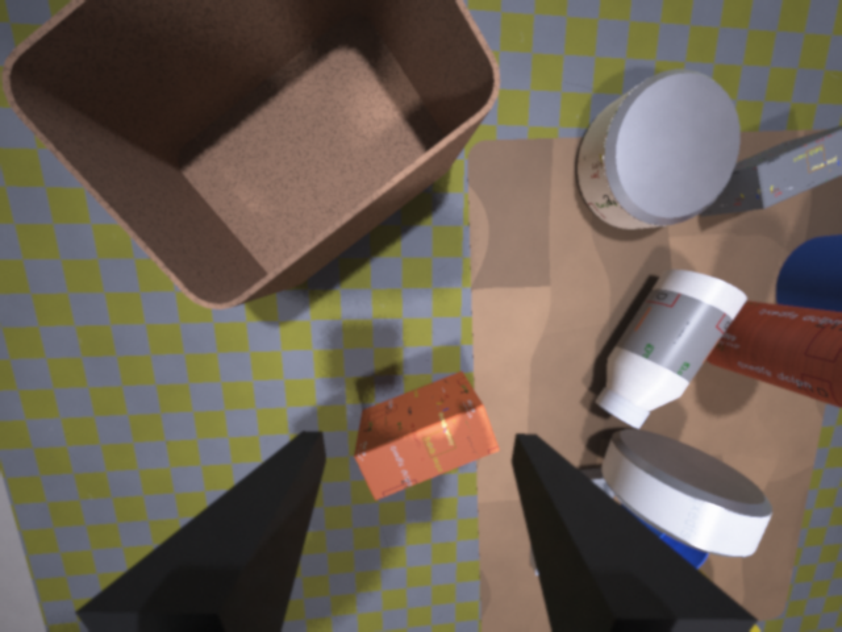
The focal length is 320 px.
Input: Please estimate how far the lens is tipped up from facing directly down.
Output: around 12°
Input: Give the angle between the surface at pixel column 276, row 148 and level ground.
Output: around 0°
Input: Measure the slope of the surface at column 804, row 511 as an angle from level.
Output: around 1°
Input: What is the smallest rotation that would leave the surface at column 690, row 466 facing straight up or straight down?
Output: around 90°
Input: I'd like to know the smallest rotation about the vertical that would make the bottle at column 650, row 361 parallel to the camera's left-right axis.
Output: around 61°
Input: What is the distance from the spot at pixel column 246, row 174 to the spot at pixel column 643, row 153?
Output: around 234 mm
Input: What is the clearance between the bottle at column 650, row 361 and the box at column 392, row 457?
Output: around 84 mm
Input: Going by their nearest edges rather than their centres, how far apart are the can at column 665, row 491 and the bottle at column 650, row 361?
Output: around 13 mm
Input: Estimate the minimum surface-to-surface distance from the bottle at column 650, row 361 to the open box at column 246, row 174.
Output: around 161 mm
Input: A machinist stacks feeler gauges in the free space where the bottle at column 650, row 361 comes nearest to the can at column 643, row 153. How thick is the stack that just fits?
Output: around 30 mm
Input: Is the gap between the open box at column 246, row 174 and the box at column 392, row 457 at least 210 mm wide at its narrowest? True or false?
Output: false
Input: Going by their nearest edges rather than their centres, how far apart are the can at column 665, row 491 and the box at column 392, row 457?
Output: around 94 mm
